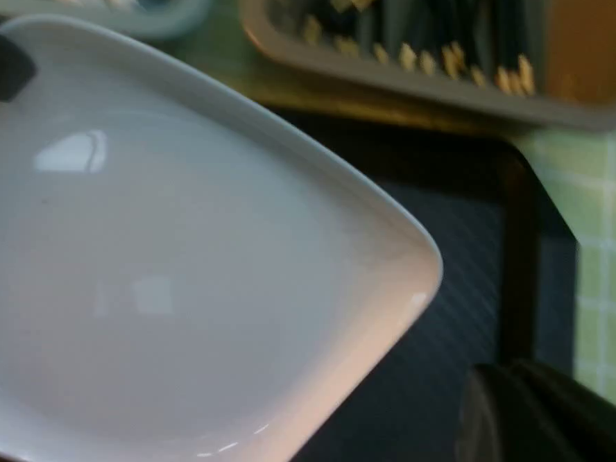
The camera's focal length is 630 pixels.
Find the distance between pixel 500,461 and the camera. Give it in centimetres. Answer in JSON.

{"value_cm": 8.6}

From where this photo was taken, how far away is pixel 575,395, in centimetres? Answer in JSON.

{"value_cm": 9.9}

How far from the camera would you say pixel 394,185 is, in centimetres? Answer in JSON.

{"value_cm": 42.7}

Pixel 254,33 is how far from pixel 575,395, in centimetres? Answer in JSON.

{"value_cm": 29.7}

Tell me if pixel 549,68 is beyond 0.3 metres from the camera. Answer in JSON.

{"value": true}

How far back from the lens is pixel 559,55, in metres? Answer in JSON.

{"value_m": 0.443}

